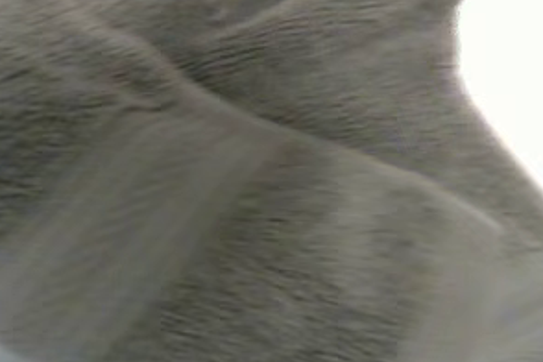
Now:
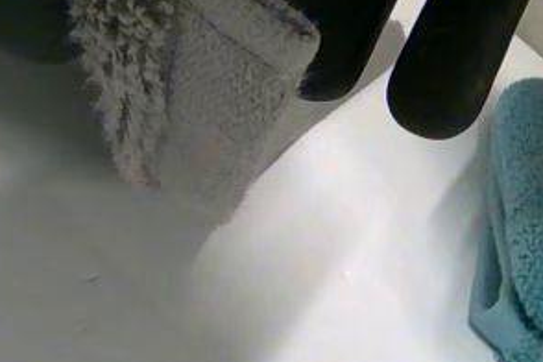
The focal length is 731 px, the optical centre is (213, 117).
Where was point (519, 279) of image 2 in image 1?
out of view
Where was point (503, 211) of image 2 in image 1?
out of view
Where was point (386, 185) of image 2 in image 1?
out of view
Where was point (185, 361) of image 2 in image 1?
out of view
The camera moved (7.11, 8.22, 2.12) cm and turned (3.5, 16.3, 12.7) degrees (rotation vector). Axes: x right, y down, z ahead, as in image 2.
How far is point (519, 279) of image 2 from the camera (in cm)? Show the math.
Match in image 1: out of view, so can't triangulate
Depth ≈ 25.6 cm
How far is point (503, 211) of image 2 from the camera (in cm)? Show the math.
Match in image 1: out of view, so can't triangulate
Depth ≈ 31.1 cm
